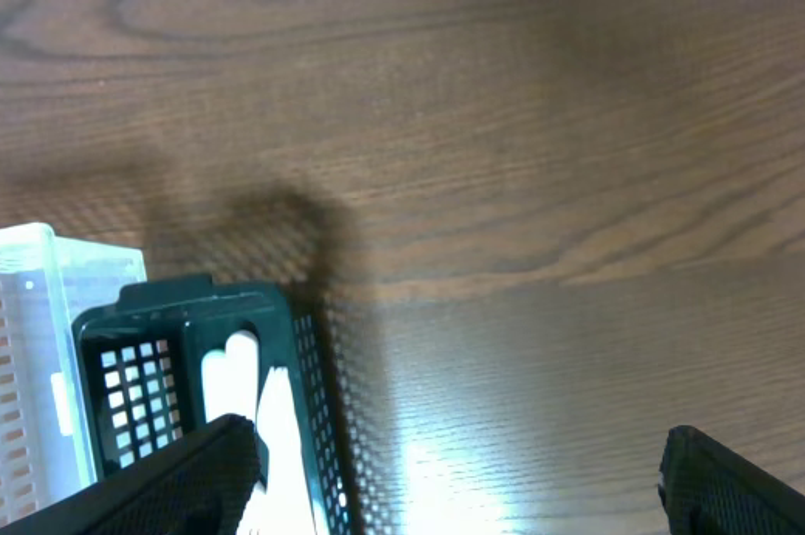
Distance from the fingertips to the white perforated plastic basket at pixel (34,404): 41.5 cm.
